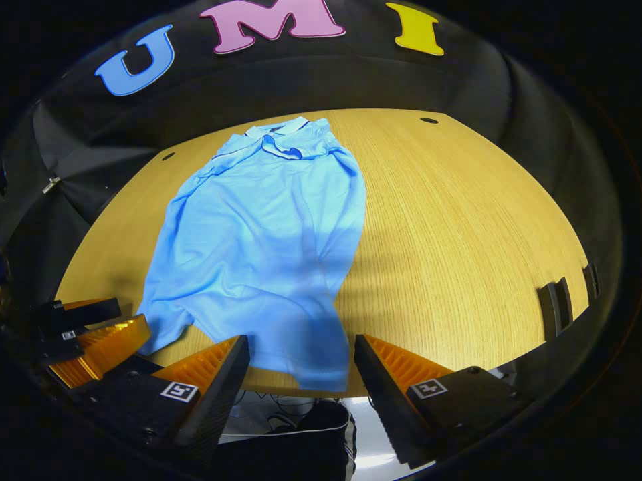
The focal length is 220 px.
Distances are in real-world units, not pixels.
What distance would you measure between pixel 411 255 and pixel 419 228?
4.1cm

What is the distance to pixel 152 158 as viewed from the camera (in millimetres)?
607

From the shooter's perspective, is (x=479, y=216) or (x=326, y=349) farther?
(x=479, y=216)

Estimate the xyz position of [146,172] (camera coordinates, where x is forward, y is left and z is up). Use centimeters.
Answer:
(50.2, 56.7, 26.6)

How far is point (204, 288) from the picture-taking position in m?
0.193

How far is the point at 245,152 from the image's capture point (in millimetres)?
383

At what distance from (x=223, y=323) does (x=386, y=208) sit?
219 mm

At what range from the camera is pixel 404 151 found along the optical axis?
1.089ft

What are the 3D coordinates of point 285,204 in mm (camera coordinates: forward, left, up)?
(265, 44, 52)

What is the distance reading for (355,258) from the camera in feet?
0.651

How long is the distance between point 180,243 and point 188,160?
376 mm

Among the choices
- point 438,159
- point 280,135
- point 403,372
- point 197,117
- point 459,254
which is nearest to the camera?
point 403,372

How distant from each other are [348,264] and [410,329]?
0.280 feet

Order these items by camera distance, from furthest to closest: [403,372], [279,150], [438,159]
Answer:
1. [279,150]
2. [438,159]
3. [403,372]

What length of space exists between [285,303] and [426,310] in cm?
11.9

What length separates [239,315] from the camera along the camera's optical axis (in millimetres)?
168

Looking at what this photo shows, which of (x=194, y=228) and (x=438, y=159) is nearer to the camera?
(x=194, y=228)

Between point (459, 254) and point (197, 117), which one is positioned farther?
point (197, 117)

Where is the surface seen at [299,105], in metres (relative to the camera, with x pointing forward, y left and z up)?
(0.561, 0.053, 0.493)

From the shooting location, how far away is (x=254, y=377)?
0.133m

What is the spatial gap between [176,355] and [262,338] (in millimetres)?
98

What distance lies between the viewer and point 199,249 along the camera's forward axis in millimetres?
231

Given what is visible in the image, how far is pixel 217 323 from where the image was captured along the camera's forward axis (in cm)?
16.4
